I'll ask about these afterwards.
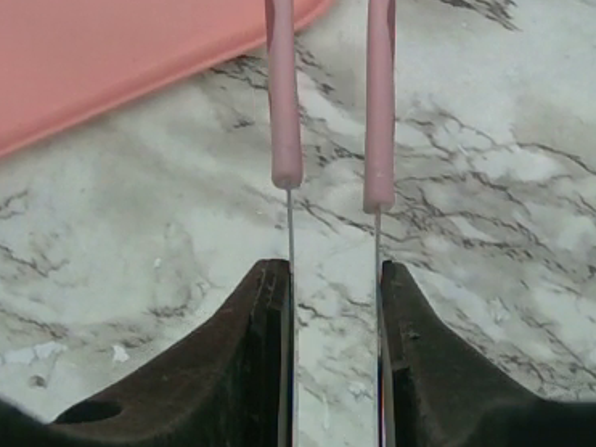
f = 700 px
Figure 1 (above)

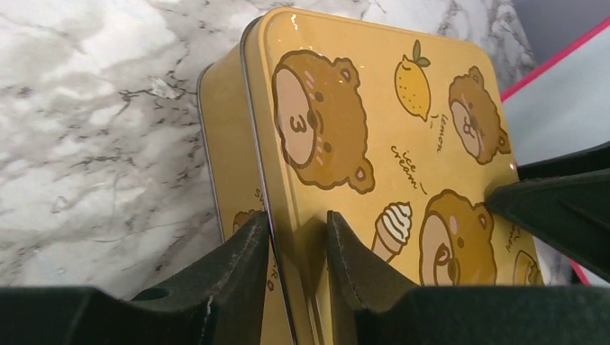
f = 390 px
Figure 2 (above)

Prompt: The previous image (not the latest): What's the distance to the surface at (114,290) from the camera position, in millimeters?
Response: 299

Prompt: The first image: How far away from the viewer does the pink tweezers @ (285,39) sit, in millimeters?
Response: 135

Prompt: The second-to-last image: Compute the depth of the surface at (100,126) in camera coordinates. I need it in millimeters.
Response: 286

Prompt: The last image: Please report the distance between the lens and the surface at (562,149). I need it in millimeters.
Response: 358

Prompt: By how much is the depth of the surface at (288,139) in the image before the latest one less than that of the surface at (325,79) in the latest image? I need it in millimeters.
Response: 26

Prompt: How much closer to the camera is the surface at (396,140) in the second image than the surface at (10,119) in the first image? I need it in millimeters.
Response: 100

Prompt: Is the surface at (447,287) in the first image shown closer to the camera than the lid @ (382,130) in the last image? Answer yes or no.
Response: No.

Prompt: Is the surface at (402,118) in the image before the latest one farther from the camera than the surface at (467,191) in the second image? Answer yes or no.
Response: Yes.

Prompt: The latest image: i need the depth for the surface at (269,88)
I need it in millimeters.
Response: 146

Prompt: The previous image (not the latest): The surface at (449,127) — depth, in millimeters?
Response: 277

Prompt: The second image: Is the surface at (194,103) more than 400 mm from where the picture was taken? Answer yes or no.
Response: No.

